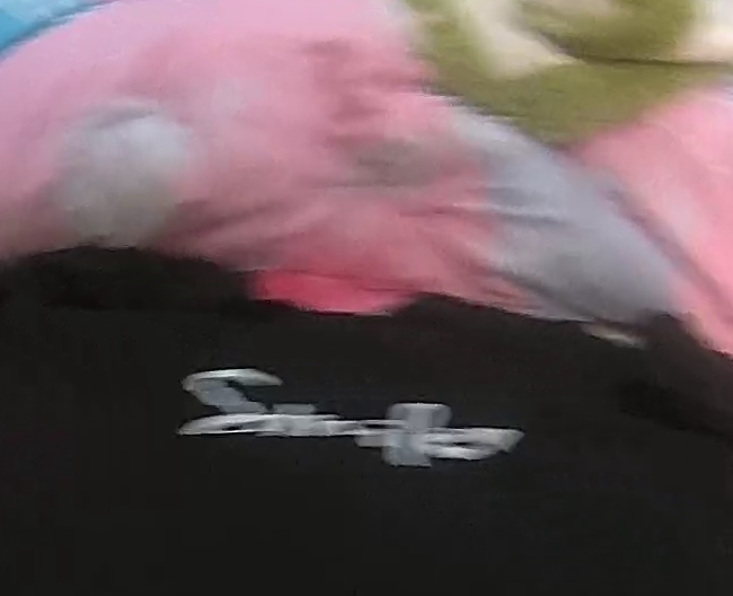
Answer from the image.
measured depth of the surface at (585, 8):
61 centimetres
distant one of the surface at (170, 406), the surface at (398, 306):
the surface at (398, 306)
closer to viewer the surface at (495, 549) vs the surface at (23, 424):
the surface at (495, 549)
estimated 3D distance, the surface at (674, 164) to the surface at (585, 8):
13 centimetres
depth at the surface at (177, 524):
31 centimetres
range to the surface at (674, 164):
61 centimetres
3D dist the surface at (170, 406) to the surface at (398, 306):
24 centimetres
